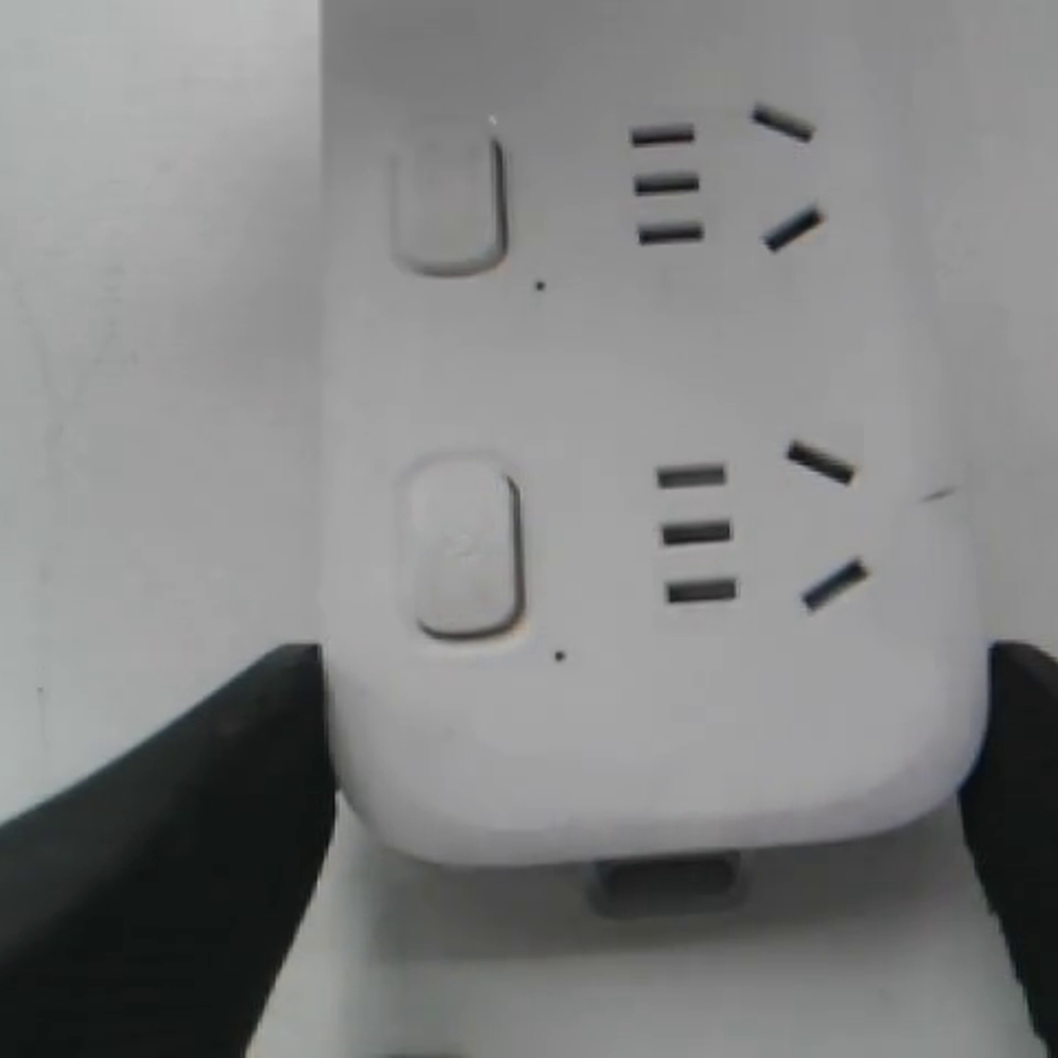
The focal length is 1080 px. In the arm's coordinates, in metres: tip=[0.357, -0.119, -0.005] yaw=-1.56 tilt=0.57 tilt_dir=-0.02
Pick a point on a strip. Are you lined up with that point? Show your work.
Strip: at (653, 664)
Going straight down, the gripper lands at: (663, 769)
Error right in the picture ≈ -0.001 m
Error up in the picture ≈ 0.010 m
Picture right, in the arm's axes = (cos(yaw), sin(yaw)) = (cos(-1.56), sin(-1.56)) = (0.011, -1.000)
Picture up, in the arm's axes = (-sin(yaw), cos(yaw)) = (1.000, 0.011)
Move = error right × picture right + error up × picture up = -0.001 × (0.011, -1.000) + 0.010 × (1.000, 0.011) = (0.010, 0.001) m
Target = tip + move = (0.357, -0.119) + (0.010, 0.001) = (0.367, -0.118) m
Distance to move = √(0.010² + 0.001²) = 0.010 m
Lined up (within 0.02 m)? 0.010 < 0.02, so yes
